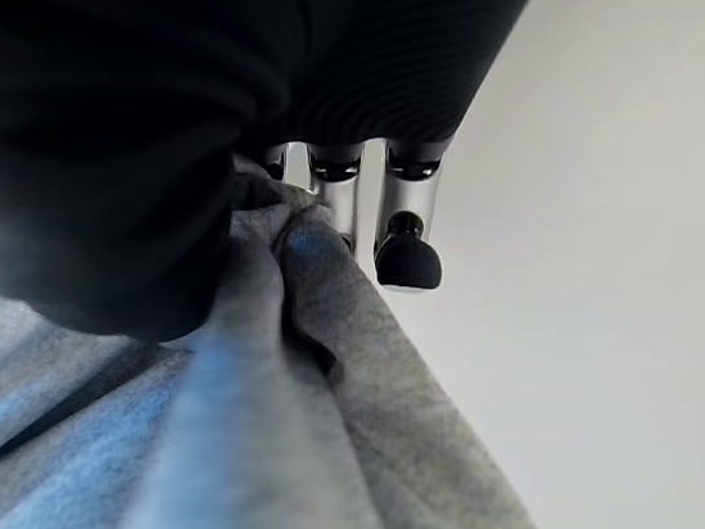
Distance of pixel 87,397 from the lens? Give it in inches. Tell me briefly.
3.1 in from the camera.

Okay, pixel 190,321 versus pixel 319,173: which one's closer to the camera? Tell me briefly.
That would be pixel 190,321.

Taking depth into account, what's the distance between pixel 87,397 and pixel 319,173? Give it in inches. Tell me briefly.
Close to 3.6 in.

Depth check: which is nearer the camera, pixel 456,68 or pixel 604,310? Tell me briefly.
Pixel 456,68.

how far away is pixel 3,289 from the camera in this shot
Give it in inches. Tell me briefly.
That's 2.5 in.

